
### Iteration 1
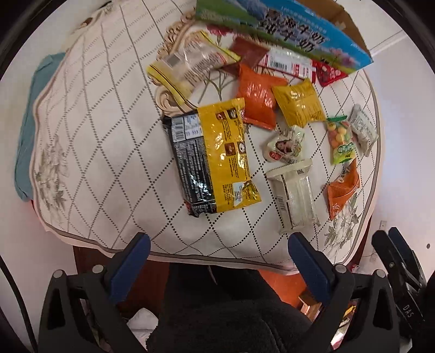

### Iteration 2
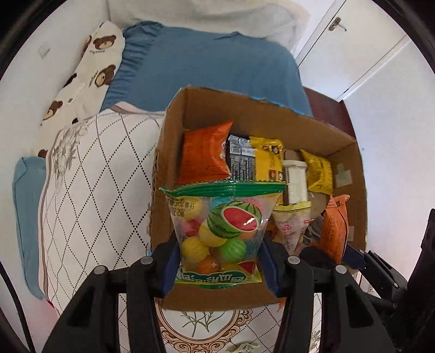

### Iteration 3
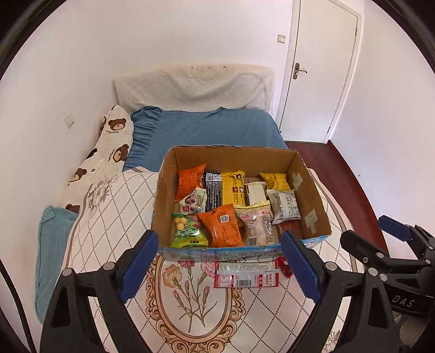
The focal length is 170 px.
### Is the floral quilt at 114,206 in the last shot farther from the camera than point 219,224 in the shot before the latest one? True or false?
true

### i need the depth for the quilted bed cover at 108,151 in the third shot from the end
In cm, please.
around 21.3 centimetres

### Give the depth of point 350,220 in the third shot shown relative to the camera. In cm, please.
around 127.4 centimetres

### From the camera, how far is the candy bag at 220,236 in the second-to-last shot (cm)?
around 8.8 centimetres

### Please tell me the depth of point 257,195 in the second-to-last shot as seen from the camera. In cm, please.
around 8.7 centimetres

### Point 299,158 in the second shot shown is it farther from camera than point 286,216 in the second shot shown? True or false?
true

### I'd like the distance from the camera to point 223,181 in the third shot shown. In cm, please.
around 42.5 centimetres

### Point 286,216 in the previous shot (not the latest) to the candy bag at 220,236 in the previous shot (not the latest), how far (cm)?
around 18.9 centimetres

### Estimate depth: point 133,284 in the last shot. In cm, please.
around 6.6 centimetres

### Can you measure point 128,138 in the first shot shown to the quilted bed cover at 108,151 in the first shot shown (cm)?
around 4.1 centimetres

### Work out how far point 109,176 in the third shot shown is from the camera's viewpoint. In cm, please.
around 93.3 centimetres

